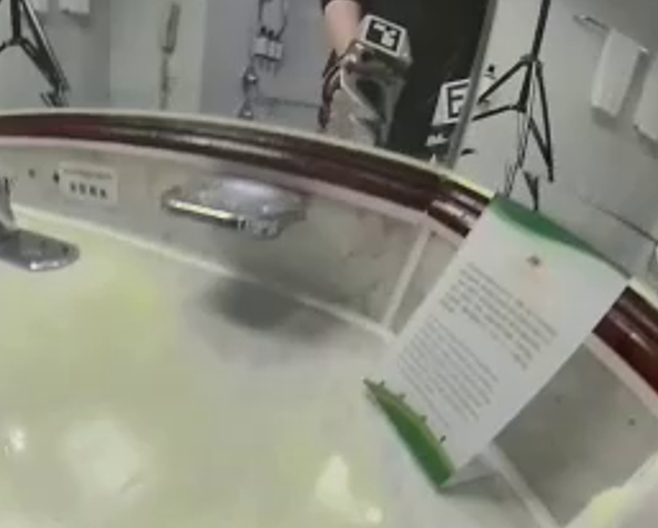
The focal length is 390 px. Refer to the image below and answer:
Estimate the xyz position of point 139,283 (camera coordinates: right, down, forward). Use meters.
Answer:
(-0.172, 0.010, 0.335)

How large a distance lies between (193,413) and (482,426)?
16.6cm

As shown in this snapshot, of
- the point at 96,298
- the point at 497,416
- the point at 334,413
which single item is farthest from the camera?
the point at 96,298

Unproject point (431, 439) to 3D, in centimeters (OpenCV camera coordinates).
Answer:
(6.5, 9.8, 21.8)

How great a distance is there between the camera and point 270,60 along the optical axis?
2.36 m

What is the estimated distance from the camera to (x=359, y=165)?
322 millimetres

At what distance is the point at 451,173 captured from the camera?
303 mm

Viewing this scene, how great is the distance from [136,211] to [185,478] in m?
0.33

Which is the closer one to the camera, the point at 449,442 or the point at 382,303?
the point at 449,442

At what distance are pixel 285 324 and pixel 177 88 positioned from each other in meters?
1.97

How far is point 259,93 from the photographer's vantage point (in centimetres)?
238.3

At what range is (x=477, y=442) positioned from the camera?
0.650 feet

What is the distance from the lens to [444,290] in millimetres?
249

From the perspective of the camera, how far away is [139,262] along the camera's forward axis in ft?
1.22

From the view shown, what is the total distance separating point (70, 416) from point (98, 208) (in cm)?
31.4

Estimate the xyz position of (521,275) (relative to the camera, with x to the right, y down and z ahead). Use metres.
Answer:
(0.103, 0.002, 0.217)

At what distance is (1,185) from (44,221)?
0.08 meters

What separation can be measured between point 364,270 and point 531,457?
0.19 metres

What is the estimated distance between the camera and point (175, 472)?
16.5cm

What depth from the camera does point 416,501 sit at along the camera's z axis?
19.2 centimetres

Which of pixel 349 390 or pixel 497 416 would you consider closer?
pixel 497 416

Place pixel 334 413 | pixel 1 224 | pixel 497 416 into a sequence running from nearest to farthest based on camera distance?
pixel 497 416, pixel 334 413, pixel 1 224
